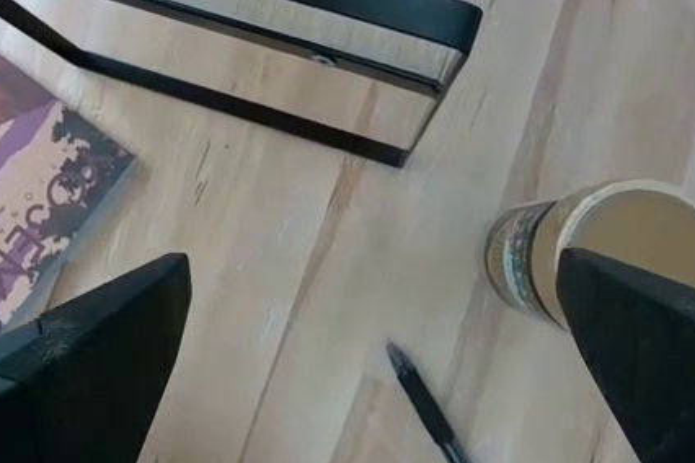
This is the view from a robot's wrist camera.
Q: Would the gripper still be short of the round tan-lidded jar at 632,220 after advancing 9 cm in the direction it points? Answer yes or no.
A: no
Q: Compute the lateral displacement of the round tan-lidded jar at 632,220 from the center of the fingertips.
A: 9.4 cm to the right
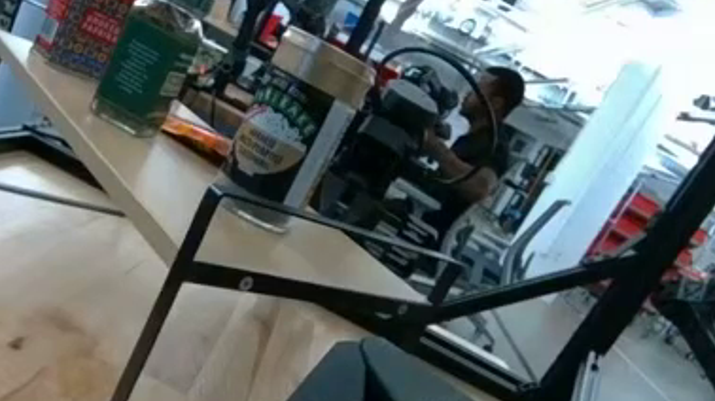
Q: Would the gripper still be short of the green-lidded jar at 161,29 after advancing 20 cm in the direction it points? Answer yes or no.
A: yes
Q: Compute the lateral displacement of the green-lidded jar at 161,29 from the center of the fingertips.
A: 10.5 cm to the left
